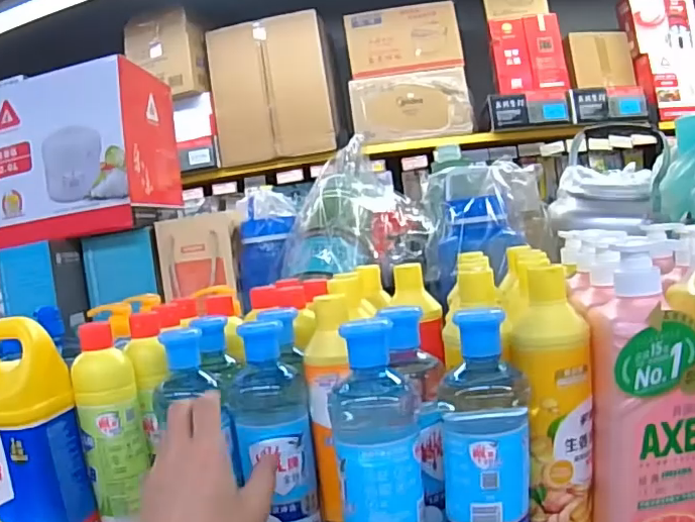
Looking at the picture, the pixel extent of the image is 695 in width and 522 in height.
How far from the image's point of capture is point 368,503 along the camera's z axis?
39.0 centimetres

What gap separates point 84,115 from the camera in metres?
0.88

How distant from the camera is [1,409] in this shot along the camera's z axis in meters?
0.42

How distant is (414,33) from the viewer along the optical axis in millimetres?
2361

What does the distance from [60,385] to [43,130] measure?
57.6cm

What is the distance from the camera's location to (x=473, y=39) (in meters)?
2.36

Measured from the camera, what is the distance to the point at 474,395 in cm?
40.1

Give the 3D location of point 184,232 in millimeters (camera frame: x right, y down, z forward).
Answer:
(-252, -46, 940)

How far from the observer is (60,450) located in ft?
1.49

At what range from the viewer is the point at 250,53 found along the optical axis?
2.32 metres

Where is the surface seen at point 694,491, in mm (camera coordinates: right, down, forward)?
(252, 157, 369)

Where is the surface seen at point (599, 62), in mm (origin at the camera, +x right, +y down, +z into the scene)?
(1132, -899, 2513)

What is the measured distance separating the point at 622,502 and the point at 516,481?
81mm

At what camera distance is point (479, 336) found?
15.89 inches
